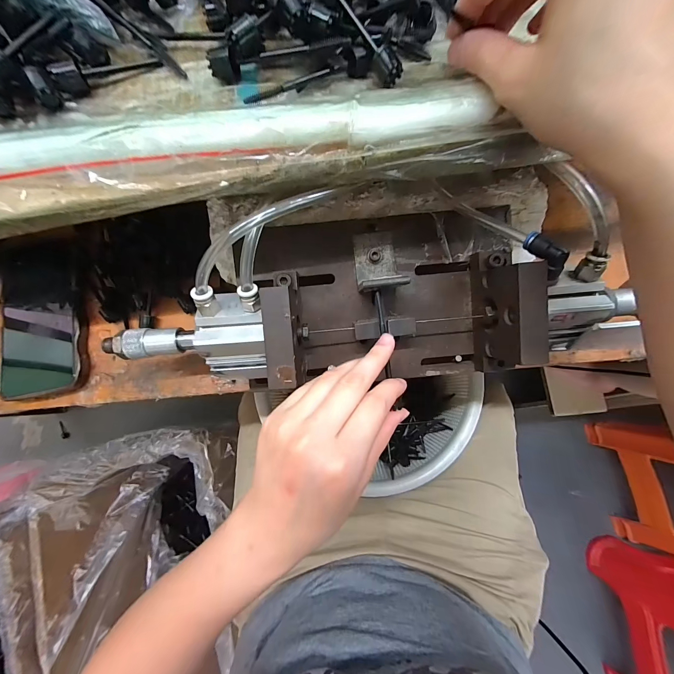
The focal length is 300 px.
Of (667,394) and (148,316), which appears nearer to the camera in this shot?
(667,394)

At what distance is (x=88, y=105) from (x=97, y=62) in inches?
1.04

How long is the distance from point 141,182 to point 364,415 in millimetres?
190

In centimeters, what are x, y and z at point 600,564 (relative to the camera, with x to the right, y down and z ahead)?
(77.3, 66.7, 87.0)

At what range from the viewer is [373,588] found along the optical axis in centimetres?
30.5

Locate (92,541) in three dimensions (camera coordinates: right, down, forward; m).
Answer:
(-0.475, 0.397, 0.574)

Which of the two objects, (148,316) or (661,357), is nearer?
(661,357)

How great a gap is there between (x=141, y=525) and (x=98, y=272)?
27.31 inches

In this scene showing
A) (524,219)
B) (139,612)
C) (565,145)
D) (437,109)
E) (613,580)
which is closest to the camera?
(565,145)

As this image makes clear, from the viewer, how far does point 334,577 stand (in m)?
0.322

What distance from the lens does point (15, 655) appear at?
0.481m

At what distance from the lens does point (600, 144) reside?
0.130 meters

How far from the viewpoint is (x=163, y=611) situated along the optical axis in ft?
0.662

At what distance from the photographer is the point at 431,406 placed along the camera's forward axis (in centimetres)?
54.7

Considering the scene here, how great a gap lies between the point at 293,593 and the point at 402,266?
37.3cm

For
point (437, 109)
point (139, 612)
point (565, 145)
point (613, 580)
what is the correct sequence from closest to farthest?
point (565, 145) < point (437, 109) < point (139, 612) < point (613, 580)

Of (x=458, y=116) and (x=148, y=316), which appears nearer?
(x=458, y=116)

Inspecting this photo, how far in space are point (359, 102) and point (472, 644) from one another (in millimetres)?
428

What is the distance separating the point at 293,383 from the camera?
0.205 m

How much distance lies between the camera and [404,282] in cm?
21.9

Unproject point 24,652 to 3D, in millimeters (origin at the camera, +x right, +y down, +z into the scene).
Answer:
(-516, 522, 489)

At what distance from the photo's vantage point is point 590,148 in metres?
0.133

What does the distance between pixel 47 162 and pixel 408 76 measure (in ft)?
0.735
